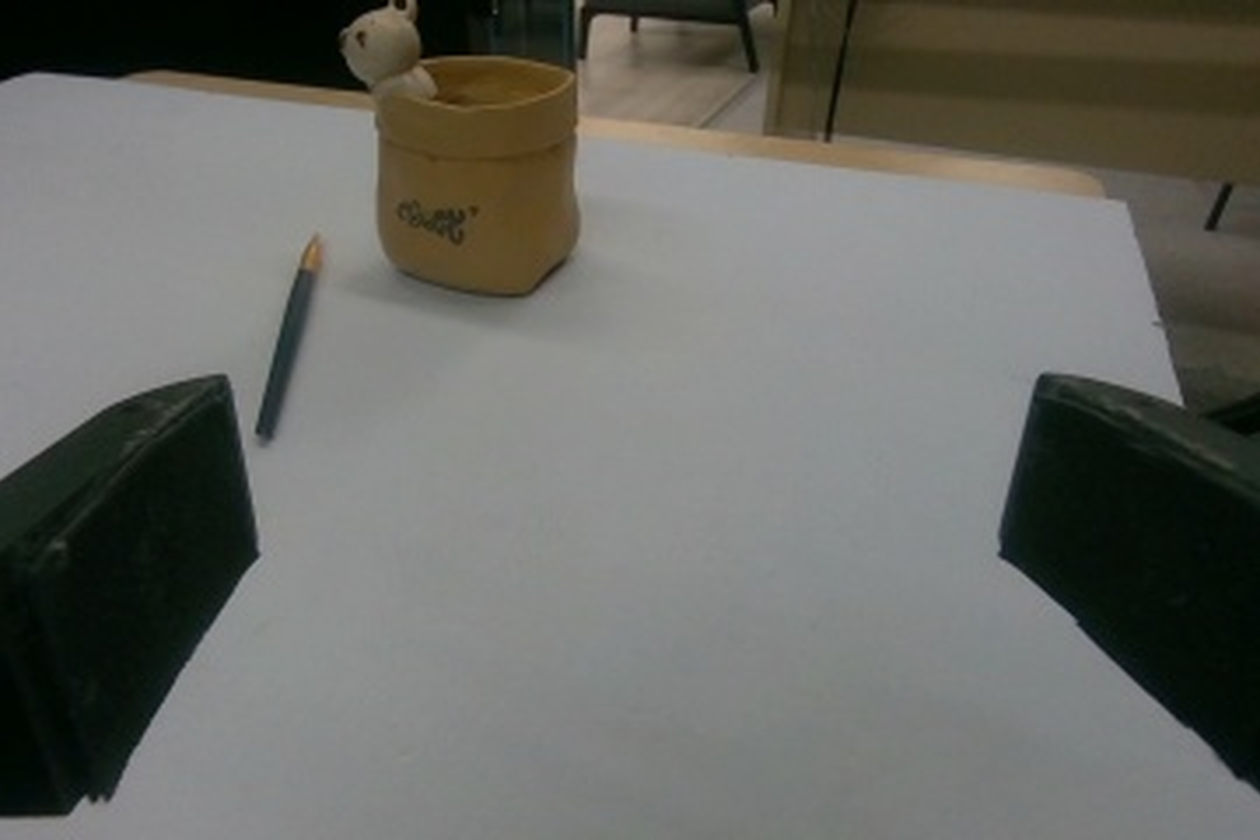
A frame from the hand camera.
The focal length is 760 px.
Considering only the image's vertical axis, the way the small white bear lies from the bear-shaped holder at (477, 204) is up.
In order to be centred horizontally, the small white bear would have to be shifted to the right.
